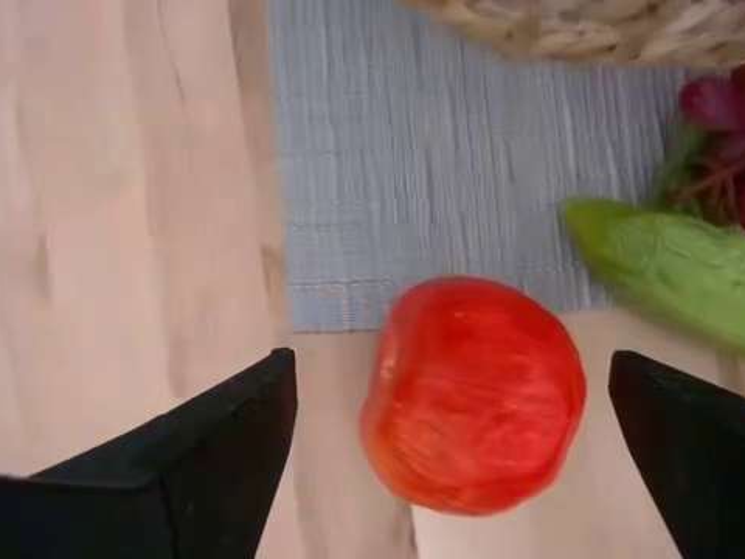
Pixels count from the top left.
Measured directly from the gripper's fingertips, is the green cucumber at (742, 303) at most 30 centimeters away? Yes.
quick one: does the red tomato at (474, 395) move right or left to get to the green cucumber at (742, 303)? Right.
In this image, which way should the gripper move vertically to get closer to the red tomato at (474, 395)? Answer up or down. Down.
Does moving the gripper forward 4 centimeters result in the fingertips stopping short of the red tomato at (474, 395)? No.
